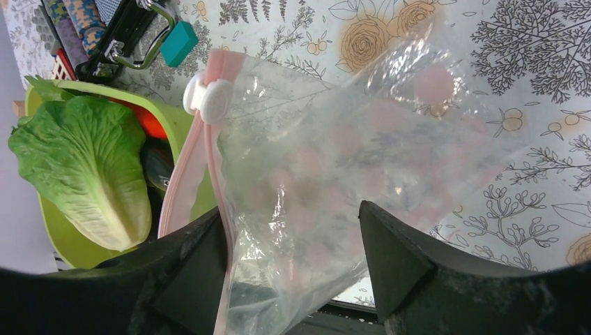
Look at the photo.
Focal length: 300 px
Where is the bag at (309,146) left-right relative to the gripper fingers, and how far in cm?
Approximately 1.0 centimeters to the right.
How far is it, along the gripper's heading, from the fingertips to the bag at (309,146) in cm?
About 10.5 centimeters.
